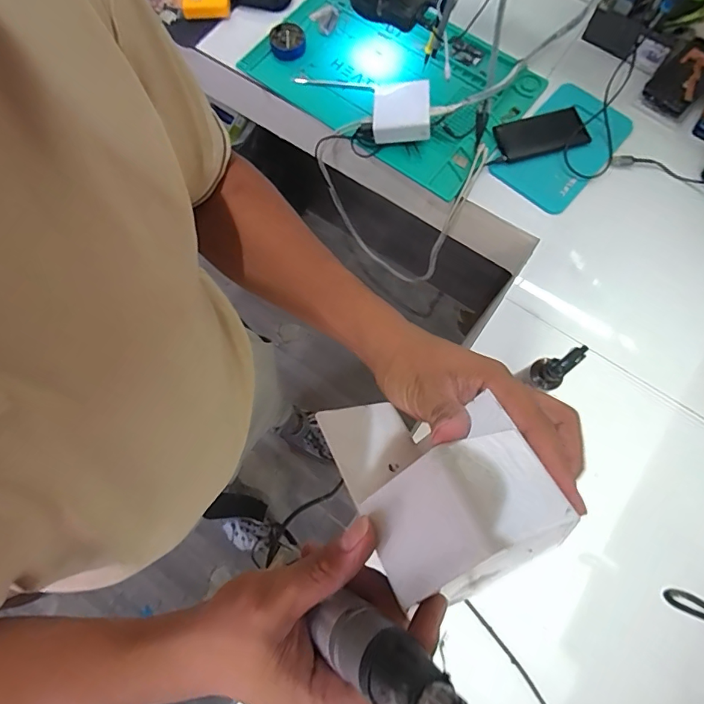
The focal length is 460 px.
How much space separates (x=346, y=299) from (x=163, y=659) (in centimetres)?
25.1

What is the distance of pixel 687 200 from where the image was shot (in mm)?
713

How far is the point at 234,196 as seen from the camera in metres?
0.379

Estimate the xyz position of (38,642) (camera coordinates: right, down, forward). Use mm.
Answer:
(-198, 184, 290)

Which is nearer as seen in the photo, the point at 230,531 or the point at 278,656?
the point at 278,656

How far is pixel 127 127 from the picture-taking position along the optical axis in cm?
22.3

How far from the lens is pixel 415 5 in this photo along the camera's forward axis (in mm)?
652

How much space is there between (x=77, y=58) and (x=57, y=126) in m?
0.031

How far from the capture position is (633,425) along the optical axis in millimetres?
613

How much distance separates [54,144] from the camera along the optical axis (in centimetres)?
19.3

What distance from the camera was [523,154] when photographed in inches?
28.47

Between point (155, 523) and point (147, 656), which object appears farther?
point (155, 523)

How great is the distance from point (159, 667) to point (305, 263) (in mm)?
281

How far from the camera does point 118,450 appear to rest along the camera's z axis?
0.883 feet

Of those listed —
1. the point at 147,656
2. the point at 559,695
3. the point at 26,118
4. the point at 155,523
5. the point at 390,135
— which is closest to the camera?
the point at 26,118

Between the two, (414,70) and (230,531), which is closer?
(414,70)

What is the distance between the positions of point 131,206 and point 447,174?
0.603m

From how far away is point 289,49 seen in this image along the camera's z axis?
773mm

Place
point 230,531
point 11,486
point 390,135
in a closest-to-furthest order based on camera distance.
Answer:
1. point 11,486
2. point 390,135
3. point 230,531

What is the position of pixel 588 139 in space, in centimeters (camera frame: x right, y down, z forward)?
(37.6, -33.7, 72.8)

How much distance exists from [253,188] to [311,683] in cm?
34.8

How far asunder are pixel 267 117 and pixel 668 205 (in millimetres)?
689

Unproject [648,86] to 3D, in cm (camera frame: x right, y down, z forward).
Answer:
(48.1, -42.9, 74.3)
